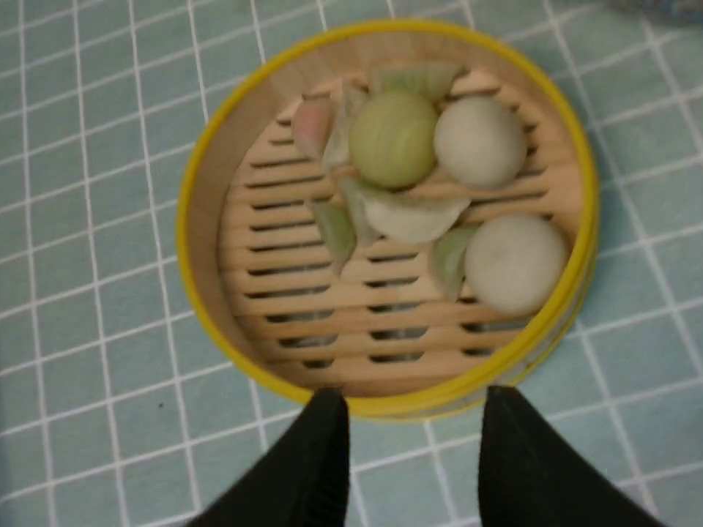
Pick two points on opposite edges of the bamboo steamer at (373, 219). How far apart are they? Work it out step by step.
Physical span ~ 21.9 cm
Opposite edges: (177, 219), (597, 219)
Span in pixels = 597 - 177 = 420 px
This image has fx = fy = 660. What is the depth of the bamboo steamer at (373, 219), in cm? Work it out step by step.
Depth = focal length * physical span / span in pixels = 660 * 21.9 / 420 = 34.4 cm
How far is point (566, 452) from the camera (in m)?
0.092
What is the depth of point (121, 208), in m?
0.438
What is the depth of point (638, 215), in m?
0.358
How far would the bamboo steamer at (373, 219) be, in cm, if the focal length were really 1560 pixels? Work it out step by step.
Depth = focal length * physical span / span in pixels = 1560 * 21.9 / 420 = 81.3 cm
